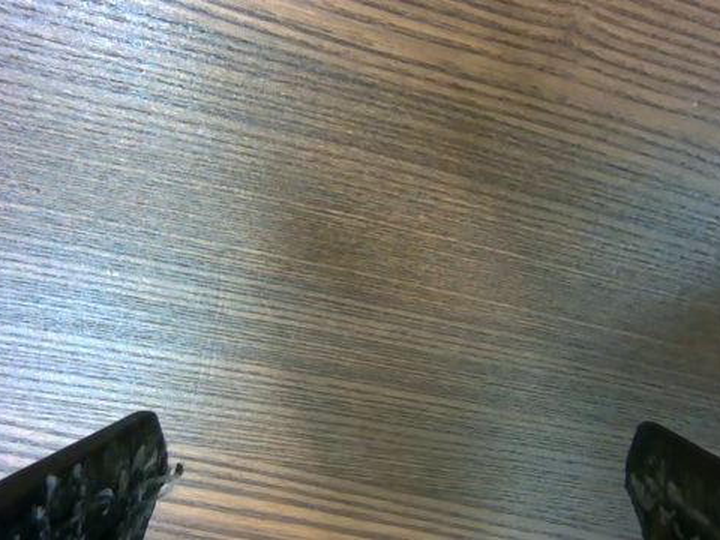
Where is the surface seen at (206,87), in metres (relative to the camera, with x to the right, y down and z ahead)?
(-0.036, -0.043, 0.118)

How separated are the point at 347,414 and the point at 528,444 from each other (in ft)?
0.196

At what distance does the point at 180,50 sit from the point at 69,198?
1.84 inches

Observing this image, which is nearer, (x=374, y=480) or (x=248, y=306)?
(x=248, y=306)

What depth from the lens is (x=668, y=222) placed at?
127mm

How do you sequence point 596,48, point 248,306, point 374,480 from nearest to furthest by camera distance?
point 596,48, point 248,306, point 374,480

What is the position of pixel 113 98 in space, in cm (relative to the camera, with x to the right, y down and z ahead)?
(-5.8, -4.0, 11.9)

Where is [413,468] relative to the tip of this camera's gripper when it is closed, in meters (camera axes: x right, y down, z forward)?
(0.010, 0.030, 0.061)

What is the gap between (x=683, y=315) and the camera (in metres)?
0.136

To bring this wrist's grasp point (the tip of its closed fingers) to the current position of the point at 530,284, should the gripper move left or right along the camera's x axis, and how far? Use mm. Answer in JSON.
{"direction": "right", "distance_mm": 40}

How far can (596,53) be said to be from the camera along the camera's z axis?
11.3cm

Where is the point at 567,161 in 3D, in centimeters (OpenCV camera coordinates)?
(5.4, -2.8, 12.2)

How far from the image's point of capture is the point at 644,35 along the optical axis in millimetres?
111

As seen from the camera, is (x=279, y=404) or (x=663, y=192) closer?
(x=663, y=192)

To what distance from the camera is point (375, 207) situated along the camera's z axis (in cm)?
12.7

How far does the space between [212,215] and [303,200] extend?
0.93 inches

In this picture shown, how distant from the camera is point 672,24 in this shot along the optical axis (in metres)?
0.110

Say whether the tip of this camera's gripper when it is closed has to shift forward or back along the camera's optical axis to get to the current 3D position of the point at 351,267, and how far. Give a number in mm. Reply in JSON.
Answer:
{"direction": "forward", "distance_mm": 38}

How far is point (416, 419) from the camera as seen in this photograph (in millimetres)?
150

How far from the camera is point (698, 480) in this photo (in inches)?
2.75

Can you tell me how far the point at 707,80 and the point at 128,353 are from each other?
0.170 meters

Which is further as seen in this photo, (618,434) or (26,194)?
(618,434)

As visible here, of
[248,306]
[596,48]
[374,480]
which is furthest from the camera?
[374,480]

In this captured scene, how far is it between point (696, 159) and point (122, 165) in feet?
0.484

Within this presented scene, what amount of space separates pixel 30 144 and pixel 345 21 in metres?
0.081

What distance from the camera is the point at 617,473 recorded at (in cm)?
15.7

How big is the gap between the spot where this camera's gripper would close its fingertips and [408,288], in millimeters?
50
